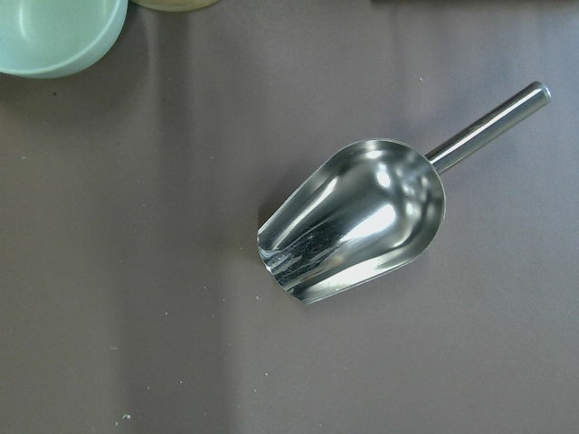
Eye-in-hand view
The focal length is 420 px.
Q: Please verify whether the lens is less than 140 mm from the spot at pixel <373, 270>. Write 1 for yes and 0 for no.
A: 0
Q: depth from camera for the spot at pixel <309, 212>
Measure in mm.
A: 316
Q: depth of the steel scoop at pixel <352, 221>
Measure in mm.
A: 316
